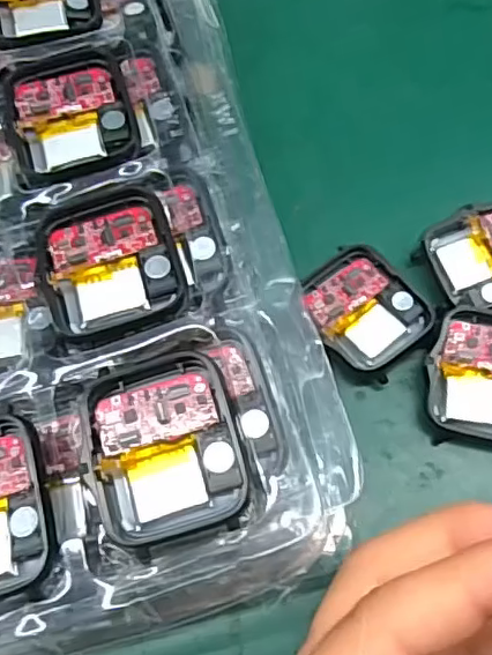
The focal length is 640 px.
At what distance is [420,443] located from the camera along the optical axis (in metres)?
0.22

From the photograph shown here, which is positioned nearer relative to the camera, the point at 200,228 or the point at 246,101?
the point at 200,228

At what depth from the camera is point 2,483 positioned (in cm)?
15.9

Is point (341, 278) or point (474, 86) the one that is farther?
point (474, 86)

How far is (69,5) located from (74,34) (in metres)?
0.01

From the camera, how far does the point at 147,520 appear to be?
0.507 ft

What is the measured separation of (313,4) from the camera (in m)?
0.30

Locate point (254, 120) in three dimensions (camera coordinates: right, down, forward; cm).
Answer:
(0.4, -8.9, 27.8)

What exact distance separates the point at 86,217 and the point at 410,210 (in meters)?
0.13

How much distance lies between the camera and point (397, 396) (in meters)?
0.23

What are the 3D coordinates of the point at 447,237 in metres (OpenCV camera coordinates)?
(0.074, -0.033, 0.240)

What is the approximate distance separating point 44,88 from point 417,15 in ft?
0.58

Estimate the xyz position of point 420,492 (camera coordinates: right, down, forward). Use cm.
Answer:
(5.8, 5.4, 21.3)

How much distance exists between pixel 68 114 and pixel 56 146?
0.01 metres

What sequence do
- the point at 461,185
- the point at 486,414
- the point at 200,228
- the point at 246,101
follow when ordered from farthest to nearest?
1. the point at 246,101
2. the point at 461,185
3. the point at 486,414
4. the point at 200,228

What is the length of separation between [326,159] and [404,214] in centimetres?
4.1

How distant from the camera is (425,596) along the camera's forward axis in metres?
0.14

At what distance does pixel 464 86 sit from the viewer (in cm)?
27.3

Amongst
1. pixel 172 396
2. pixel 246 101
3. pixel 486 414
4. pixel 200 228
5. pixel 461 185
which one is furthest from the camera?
pixel 246 101

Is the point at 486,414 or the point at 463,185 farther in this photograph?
the point at 463,185

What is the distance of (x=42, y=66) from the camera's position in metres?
0.21

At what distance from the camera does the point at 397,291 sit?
232 millimetres
